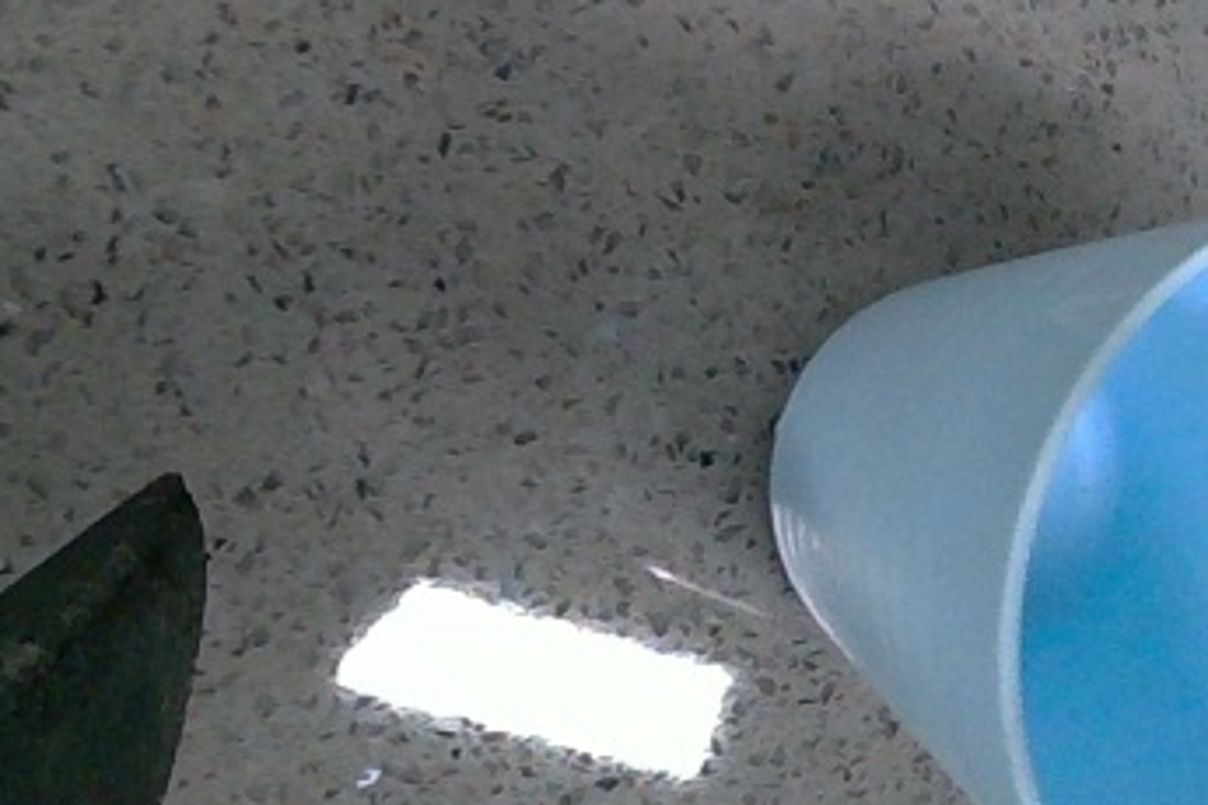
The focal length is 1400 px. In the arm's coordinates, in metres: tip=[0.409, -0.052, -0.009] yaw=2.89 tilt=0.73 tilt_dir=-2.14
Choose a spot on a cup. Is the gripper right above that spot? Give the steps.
Cup: pixel (1087, 481)
Going straight down, the gripper lands at: (521, 546)
Gap right in the picture: about 0.082 m
Gap up in the picture: about 0.010 m
Picture right, in the arm's axes = (cos(yaw), sin(yaw)) = (cos(2.89), sin(2.89)) = (-0.969, 0.249)
Picture up, in the arm's axes = (-sin(yaw), cos(yaw)) = (-0.249, -0.969)
Move = gap right * picture right + gap up * picture up = 0.082 * (-0.969, 0.249) + 0.010 * (-0.249, -0.969) = (-0.082, 0.011) m
New position = tip + move = (0.409, -0.052) + (-0.082, 0.011) = (0.327, -0.041) m
Length of the move = sqrt((-0.082)^2 + 0.011^2) = 0.083 m
Lined up (within 0.02 m)? 0.083 >= 0.02, so no
